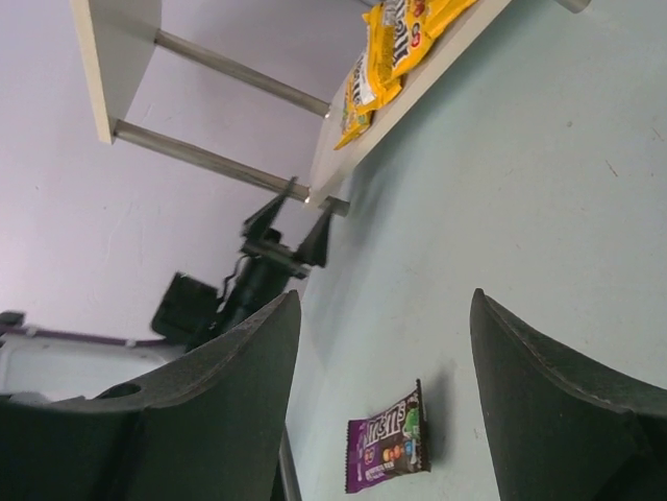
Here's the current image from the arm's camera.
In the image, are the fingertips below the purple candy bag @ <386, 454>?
nope
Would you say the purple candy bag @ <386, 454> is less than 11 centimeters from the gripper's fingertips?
nope
